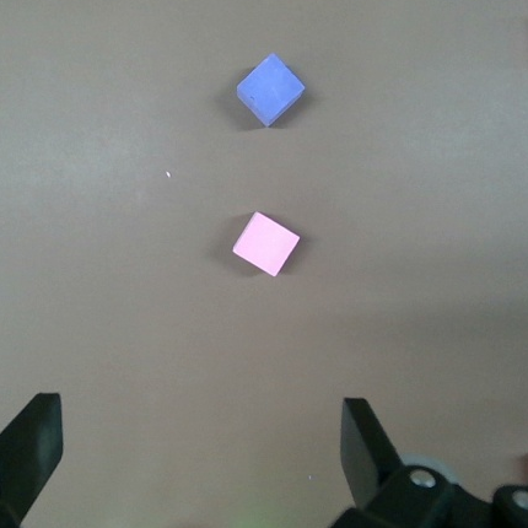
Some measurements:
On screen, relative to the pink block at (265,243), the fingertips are lower.
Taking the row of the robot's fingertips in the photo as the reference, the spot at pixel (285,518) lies below it.
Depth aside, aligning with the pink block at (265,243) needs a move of 5.2cm to the right and 2.2cm up.
